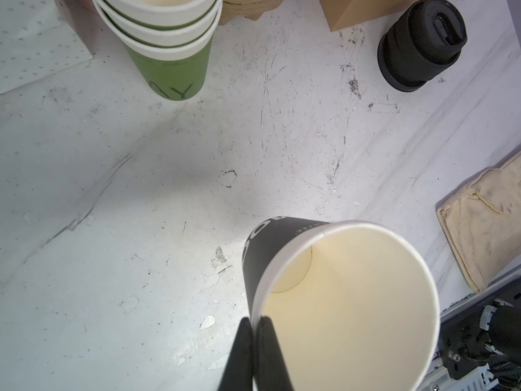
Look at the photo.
end effector to the top cup @ <162, 14> axial: 10 centimetres
tool-frame up/down offset to the top cup @ <162, 14>: up by 12 centimetres
the top cup @ <162, 14> left/right from fingers: left by 5 centimetres
